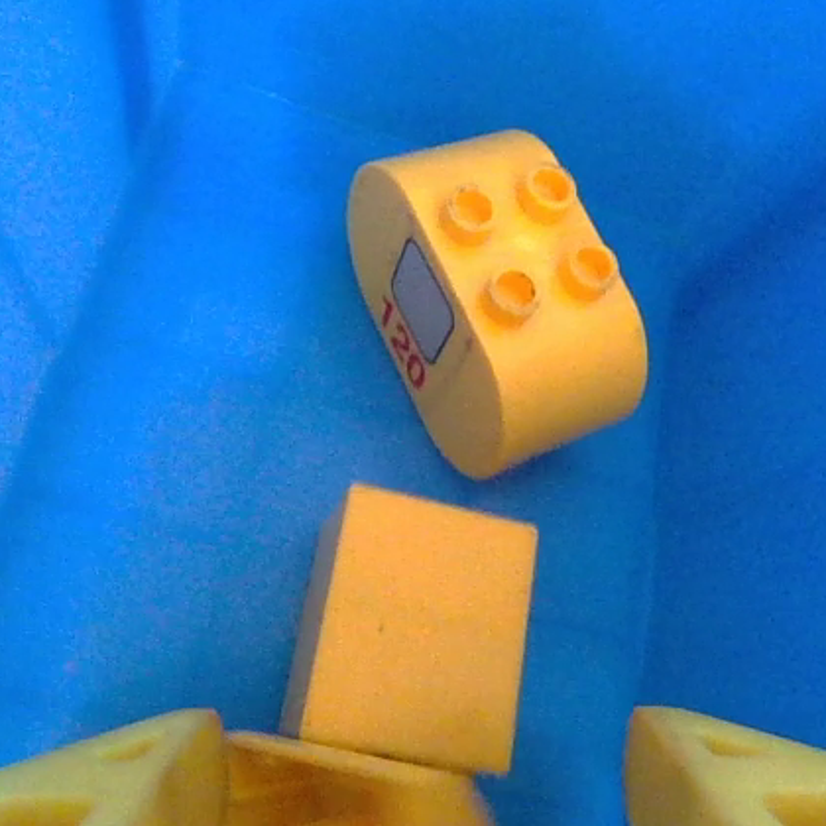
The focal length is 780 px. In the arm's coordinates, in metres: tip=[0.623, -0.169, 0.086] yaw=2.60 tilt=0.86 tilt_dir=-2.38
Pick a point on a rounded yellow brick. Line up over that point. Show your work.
Rounded yellow brick: at (498, 299)
Spot straight below the gripper: (410, 751)
Gap right in the image ≈ 0.015 m
Gap up in the image ≈ 0.070 m
Image right, in the arm's axes = (cos(yaw), sin(yaw)) = (cos(2.60), sin(2.60)) = (-0.857, 0.516)
Image up, in the arm's axes = (-sin(yaw), cos(yaw)) = (-0.516, -0.857)
Move = gap right × image right + gap up × image up = 0.015 × (-0.857, 0.516) + 0.070 × (-0.516, -0.857) = (-0.049, -0.052) m
Goal = tip + move = (0.623, -0.169) + (-0.049, -0.052) = (0.574, -0.221) m
Length of the move = √((-0.049)² + (-0.052)²) = 0.071 m
Lined up before moving (within 0.02 m)? 0.071 ≥ 0.02, so no
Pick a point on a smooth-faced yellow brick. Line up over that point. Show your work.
Smooth-faced yellow brick: at (410, 622)
Spot straight below the gripper: (410, 751)
Gap right in the image ≈ 0.004 m
Gap up in the image ≈ 0.019 m
Image right, in the arm's axes = (cos(yaw), sin(yaw)) = (cos(2.60), sin(2.60)) = (-0.857, 0.516)
Image up, in the arm's axes = (-sin(yaw), cos(yaw)) = (-0.516, -0.857)
Move = gap right × image right + gap up × image up = 0.004 × (-0.857, 0.516) + 0.019 × (-0.516, -0.857) = (-0.013, -0.014) m
Goal = tip + move = (0.623, -0.169) + (-0.013, -0.014) = (0.610, -0.183) m
Length of the move = √((-0.013)² + (-0.014)²) = 0.019 m
Lined up before moving (within 0.02 m)? 0.019 < 0.02, so yes
